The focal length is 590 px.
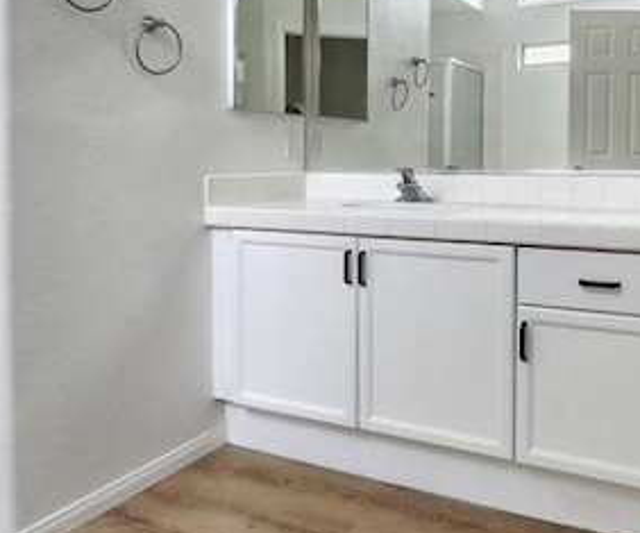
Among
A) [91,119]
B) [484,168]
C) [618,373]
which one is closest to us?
[618,373]

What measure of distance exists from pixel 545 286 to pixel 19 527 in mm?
1433

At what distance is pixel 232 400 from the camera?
2.18 metres

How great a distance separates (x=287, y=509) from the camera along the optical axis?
184 centimetres

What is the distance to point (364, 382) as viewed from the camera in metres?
1.84

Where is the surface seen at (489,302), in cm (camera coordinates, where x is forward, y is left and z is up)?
(158, -47, -9)

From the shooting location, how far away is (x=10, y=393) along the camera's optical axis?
5.50 feet

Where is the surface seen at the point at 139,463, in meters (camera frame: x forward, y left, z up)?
(2.01, 0.50, -0.56)

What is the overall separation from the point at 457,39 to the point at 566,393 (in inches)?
50.7

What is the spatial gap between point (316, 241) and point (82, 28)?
0.87 m

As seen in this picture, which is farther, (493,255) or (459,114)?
(459,114)

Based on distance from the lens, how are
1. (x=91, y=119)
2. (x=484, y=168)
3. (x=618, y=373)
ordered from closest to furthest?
(x=618, y=373)
(x=91, y=119)
(x=484, y=168)

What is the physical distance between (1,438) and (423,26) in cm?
179

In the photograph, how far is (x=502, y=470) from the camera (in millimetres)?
1717

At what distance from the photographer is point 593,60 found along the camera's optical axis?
1.77 metres

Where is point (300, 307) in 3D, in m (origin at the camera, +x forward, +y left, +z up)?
(1.94, 0.03, -0.11)

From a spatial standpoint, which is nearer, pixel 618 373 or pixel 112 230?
pixel 618 373

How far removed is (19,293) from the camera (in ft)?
5.41

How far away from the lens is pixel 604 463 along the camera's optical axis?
4.88 feet

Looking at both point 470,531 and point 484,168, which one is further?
point 484,168

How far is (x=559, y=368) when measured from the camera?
151cm

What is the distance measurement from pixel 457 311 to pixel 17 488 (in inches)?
46.0

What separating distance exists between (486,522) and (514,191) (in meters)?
1.05
